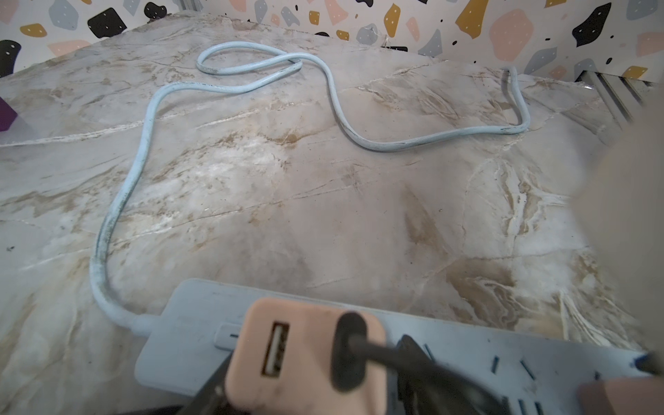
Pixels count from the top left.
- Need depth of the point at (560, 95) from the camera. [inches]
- Maybe 12.2 inches.
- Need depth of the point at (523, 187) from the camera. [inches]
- Maybe 8.1 inches.
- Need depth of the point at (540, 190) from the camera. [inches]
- Maybe 8.1 inches.
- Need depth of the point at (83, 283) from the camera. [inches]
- Maybe 5.5 inches.
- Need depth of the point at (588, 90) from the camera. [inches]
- Maybe 12.8 inches.
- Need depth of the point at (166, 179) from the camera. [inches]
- Maybe 7.6 inches.
